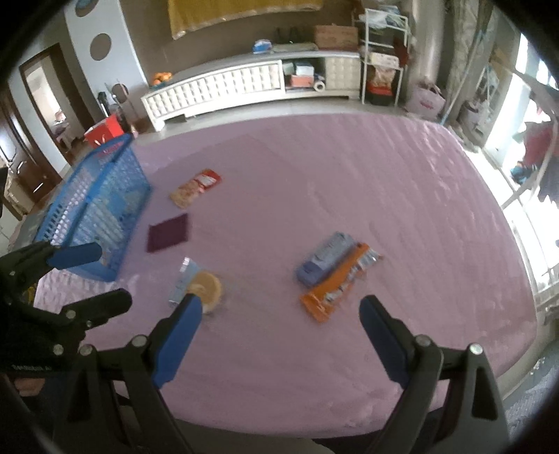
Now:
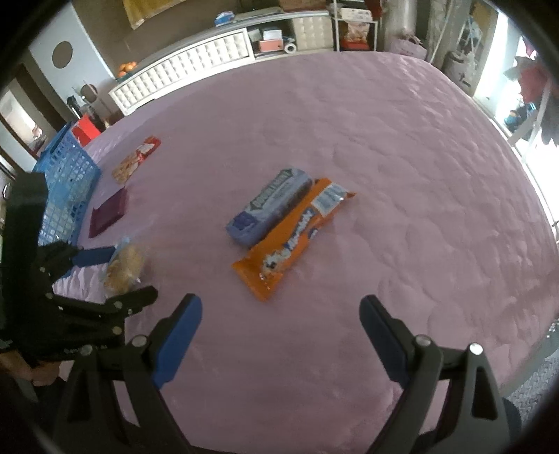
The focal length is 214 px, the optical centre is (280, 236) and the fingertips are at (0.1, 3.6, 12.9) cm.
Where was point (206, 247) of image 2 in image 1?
[275, 282]
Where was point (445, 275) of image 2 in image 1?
[435, 314]
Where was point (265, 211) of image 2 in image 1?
[325, 263]
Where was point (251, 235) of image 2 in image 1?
[316, 278]
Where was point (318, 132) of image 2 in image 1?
[359, 202]
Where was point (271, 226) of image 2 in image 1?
[329, 273]
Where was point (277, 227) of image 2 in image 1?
[334, 274]
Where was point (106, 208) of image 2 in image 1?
[167, 229]
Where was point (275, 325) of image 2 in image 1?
[326, 340]
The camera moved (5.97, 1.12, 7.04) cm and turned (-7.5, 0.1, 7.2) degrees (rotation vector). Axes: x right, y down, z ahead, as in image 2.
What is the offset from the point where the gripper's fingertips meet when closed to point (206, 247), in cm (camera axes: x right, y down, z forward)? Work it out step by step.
Match in image 1: (275, 282)
Lens distortion: small
Corrected for the turn = (275, 282) rotated by (7.5, -0.1, -7.2) degrees = (279, 254)
Parallax in x = 279 - 206 = 73 px
Pixels from centre = 279 - 280 = -1 px
Depth = (focal length · move right - pixels from centre · move ahead) / parallax = (214 · 5.97 - (-1) · 7.04) / 73 = (1277.58 - (-7.04)) / 73 = 1284.62 / 73 = 17.6 cm
Right of the camera ≈ -6.4 cm
Down from the camera ≈ 0.9 cm
From the fingertips = (right, down, depth) - fingertips = (-6.4, 0.9, 17.6) - (0.1, 3.6, 12.9) = (-6.5, -2.7, 4.7) cm
Between the fingers? no
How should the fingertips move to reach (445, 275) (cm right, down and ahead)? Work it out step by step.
Match in image 1: (435, 314)
Lens distortion: too large to triangulate
Depth by eye ≈ 12.4 cm
Right of the camera ≈ 12.5 cm
Down from the camera ≈ 2.9 cm
From the fingertips = (right, down, depth) - fingertips = (12.5, 2.9, 12.4) - (0.1, 3.6, 12.9) = (12.4, -0.7, -0.5) cm
Between the fingers? no
